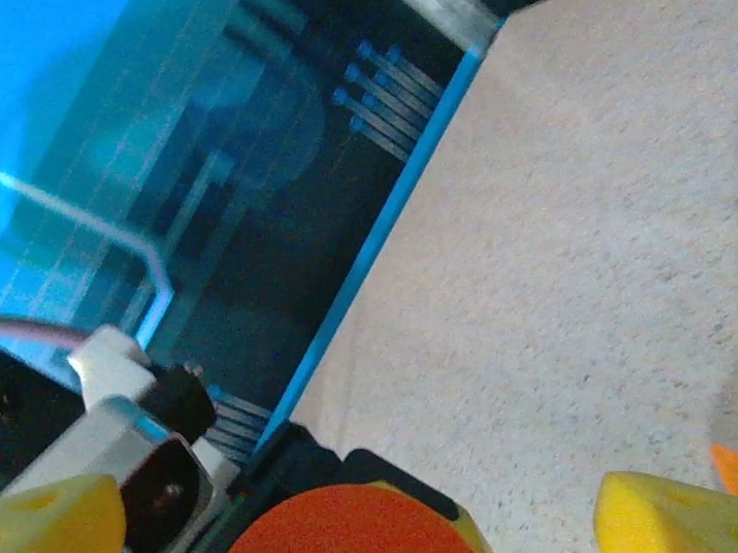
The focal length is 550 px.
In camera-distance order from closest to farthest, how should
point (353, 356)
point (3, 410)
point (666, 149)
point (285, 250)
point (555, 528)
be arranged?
1. point (3, 410)
2. point (555, 528)
3. point (666, 149)
4. point (353, 356)
5. point (285, 250)

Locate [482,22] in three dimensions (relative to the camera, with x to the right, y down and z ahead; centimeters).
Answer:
(16.4, -36.5, 80.2)

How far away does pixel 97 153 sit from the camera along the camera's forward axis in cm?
65.2

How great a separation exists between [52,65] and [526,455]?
2.130 feet

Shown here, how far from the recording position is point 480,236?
0.551m

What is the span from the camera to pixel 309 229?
774 millimetres

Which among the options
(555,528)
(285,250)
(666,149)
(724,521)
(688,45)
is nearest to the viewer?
(724,521)

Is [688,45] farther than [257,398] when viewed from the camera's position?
No

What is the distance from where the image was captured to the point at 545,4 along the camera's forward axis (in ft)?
2.219

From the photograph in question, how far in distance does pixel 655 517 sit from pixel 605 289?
1.114 ft

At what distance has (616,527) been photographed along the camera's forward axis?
0.087 metres

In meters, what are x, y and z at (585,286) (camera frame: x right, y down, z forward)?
(0.160, 0.008, 0.406)

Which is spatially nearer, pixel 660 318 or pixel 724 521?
pixel 724 521

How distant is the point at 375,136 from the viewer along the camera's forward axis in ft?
2.609

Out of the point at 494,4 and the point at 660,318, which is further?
the point at 494,4

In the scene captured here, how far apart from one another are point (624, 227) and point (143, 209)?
550 mm

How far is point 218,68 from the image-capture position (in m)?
0.696

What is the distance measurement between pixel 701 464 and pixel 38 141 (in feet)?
2.312

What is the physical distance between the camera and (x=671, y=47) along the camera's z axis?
45.4 cm

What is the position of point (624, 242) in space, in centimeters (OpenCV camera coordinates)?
(18.4, -2.4, 39.8)

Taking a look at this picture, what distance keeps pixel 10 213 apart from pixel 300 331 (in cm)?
39.4

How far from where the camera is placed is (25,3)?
0.603 m
